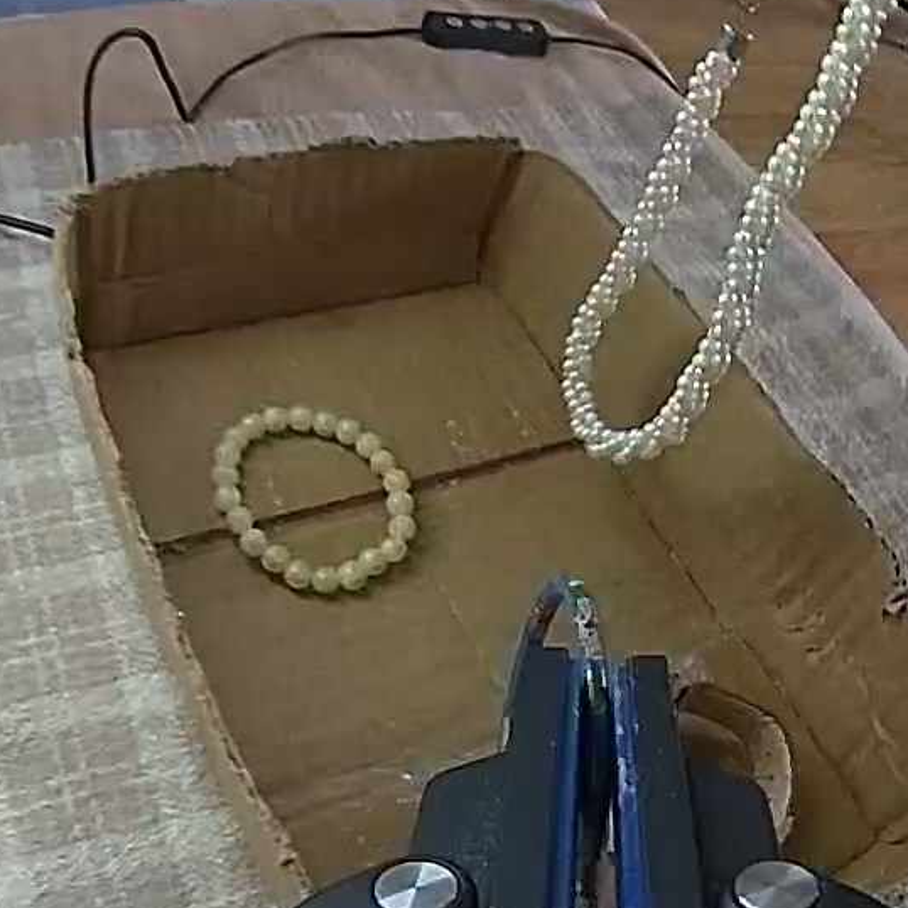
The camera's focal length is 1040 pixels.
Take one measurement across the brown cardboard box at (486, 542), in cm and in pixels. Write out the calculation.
Actual span: about 17.6 cm
Endpoints: (197, 673), (774, 414)
Span in the image = sqrt((774 - 197)^2 + (673 - 414)^2) = 632 px
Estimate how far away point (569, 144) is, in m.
0.469
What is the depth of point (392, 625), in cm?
27.8
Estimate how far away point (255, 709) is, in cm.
24.7
